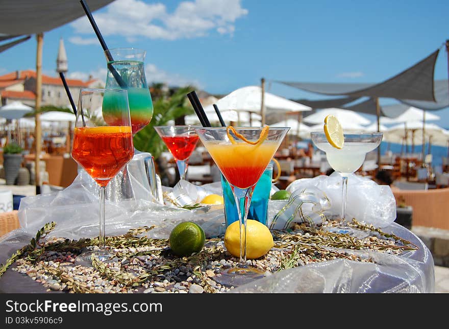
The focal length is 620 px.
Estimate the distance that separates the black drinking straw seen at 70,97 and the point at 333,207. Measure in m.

0.455

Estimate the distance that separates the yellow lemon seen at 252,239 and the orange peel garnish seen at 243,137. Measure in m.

0.143

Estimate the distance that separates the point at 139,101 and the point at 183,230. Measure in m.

0.288

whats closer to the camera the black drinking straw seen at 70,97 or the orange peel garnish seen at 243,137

orange peel garnish

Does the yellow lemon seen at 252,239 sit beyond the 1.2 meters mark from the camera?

no

